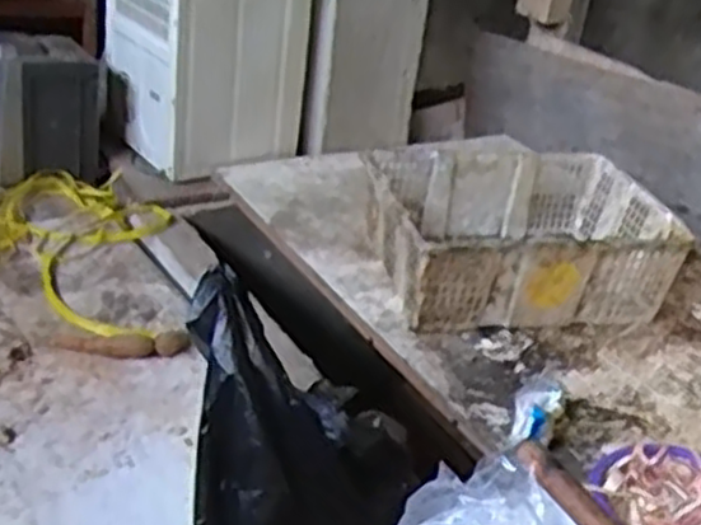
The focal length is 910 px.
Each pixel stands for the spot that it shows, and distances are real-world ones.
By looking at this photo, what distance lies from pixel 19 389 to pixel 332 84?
0.959 meters

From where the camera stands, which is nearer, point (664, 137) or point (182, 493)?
point (182, 493)

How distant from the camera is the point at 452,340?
4.530 ft

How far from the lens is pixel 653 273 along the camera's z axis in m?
1.466

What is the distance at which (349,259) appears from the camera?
155.9 centimetres

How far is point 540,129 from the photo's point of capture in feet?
6.747

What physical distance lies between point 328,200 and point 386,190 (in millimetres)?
246

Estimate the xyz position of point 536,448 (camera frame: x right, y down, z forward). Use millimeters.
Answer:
(140, 140, 690)

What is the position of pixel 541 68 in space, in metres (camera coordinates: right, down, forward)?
(0.415, -0.424, 2.003)

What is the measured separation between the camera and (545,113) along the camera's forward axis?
2.025m

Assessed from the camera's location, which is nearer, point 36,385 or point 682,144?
point 36,385

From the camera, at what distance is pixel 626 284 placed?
147.2cm

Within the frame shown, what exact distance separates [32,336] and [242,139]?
2.071 ft

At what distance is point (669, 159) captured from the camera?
1.802 metres

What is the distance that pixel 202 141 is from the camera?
1.755m

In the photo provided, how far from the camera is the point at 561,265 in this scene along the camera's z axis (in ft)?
4.514

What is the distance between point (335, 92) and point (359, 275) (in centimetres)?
55.5

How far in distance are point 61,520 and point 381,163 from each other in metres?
0.823

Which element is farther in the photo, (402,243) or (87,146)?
(87,146)

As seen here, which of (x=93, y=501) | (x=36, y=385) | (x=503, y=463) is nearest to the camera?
(x=503, y=463)

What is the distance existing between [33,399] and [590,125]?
127.2 cm

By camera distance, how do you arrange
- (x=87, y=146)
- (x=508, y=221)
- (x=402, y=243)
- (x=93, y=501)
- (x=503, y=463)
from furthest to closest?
(x=87, y=146), (x=508, y=221), (x=402, y=243), (x=93, y=501), (x=503, y=463)

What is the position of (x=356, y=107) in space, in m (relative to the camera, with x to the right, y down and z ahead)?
(0.013, -0.332, 1.961)
